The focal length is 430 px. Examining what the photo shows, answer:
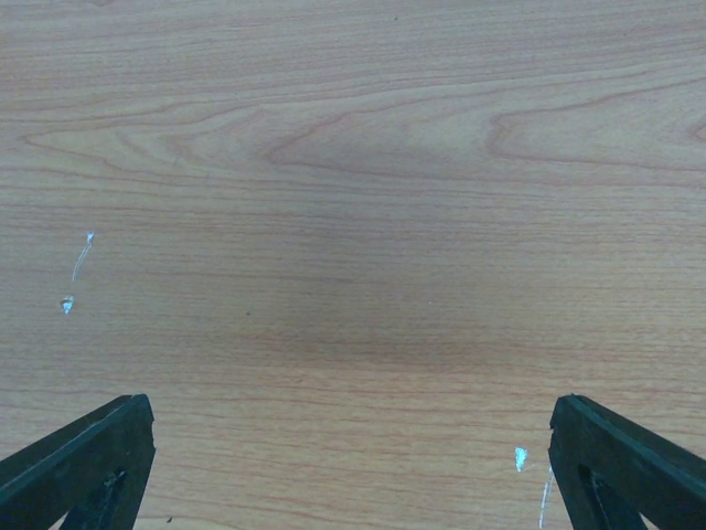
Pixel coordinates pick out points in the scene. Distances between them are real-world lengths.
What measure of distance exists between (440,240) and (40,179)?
205 millimetres

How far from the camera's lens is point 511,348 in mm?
176

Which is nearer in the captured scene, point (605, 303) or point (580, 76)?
point (605, 303)

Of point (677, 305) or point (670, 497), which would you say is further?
point (677, 305)

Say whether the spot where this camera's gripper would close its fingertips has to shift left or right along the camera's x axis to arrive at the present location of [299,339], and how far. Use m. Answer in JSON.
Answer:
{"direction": "left", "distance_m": 0.022}

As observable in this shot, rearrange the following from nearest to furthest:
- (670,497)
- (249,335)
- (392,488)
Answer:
1. (670,497)
2. (392,488)
3. (249,335)

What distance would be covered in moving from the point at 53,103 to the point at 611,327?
299 millimetres

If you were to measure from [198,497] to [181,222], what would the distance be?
120 millimetres

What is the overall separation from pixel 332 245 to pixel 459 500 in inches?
4.51

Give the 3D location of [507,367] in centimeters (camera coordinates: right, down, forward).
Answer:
(6.4, 4.0, 17.4)

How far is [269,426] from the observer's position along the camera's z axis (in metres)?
0.175

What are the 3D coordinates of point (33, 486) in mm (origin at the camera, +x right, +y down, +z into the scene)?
(-45, 31, 60)

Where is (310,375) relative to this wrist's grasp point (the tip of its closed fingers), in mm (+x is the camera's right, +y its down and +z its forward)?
(-17, 11, 84)

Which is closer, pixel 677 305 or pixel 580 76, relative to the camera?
pixel 677 305

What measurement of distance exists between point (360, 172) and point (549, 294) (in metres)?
0.100

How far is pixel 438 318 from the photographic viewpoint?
0.597 ft

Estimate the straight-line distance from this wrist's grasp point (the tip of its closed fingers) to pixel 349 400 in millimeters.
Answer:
83

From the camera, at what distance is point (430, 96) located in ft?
0.704

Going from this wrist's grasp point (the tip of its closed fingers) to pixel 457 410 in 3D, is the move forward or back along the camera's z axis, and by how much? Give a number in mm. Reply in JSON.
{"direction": "forward", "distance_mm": 75}

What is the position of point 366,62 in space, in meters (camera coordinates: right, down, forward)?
(0.009, -0.107, 0.224)

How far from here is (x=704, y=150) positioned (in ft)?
0.636

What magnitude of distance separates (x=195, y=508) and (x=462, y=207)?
0.168m

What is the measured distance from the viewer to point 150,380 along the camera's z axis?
185 mm

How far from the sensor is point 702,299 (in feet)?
0.574

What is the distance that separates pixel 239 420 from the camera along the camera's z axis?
0.177m

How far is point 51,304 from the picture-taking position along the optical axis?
199mm

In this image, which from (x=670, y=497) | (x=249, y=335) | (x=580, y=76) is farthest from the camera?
(x=580, y=76)
